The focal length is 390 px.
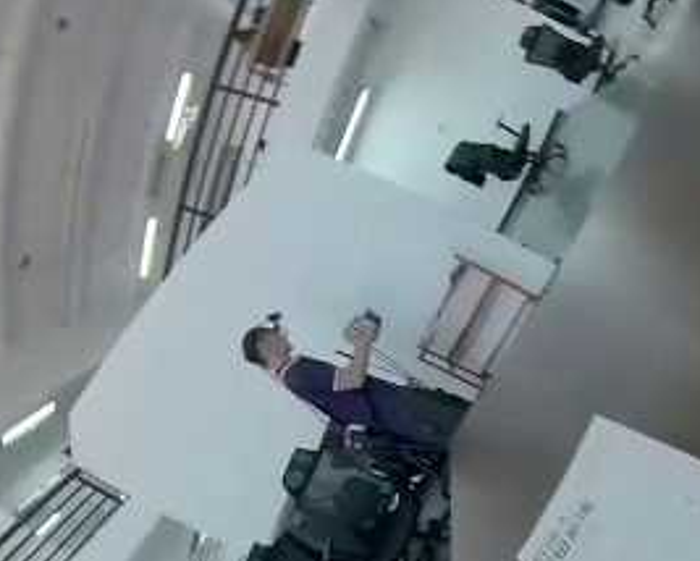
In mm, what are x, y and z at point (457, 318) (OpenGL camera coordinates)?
(718, -236, -2620)

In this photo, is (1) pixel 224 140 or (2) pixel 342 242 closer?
(2) pixel 342 242

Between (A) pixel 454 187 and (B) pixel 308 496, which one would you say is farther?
(A) pixel 454 187

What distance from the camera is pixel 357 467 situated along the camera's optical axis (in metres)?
2.386

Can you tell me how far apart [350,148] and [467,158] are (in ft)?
4.807

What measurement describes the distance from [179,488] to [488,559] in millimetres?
3865

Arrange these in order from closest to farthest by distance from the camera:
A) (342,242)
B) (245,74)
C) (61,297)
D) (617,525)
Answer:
(617,525), (342,242), (245,74), (61,297)

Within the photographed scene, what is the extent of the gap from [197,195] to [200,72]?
4.914 ft

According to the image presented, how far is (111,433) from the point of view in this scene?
349.7 centimetres

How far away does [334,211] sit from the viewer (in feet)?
9.195

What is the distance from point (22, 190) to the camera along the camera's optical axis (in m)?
4.243

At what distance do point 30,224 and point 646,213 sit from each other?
6.034 metres

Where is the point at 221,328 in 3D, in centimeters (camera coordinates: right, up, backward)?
(-101.3, -35.2, -305.7)

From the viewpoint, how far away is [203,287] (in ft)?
10.070

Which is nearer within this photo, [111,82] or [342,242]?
[342,242]

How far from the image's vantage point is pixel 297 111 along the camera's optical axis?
4267 millimetres

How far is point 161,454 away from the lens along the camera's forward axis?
3.360 meters

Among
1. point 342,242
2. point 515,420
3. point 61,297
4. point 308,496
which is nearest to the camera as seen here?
point 515,420

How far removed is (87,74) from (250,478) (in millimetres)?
4966

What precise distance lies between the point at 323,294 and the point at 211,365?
114.9 cm

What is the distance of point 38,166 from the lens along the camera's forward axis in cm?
430.7

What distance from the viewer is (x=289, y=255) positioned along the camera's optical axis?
2.881 metres

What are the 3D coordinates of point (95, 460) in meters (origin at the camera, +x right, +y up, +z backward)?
(-2.854, -1.809, -3.617)
